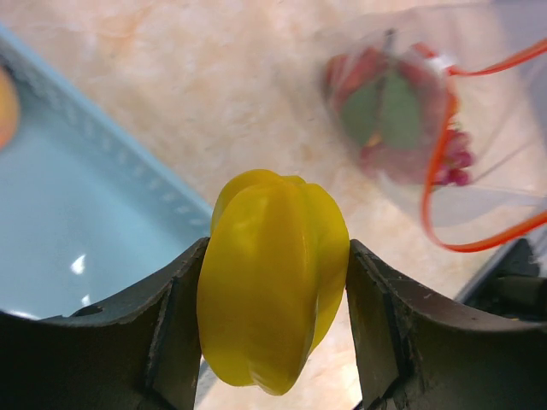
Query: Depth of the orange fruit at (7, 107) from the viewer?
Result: Around 20.5 cm.
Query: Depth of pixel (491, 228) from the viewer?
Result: Around 49.5 cm.
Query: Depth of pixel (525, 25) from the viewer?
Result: Around 55.1 cm.
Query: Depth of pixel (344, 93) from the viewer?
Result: Around 32.4 cm.
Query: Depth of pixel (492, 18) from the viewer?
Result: Around 51.8 cm.
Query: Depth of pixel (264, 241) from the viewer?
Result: Around 10.7 cm.
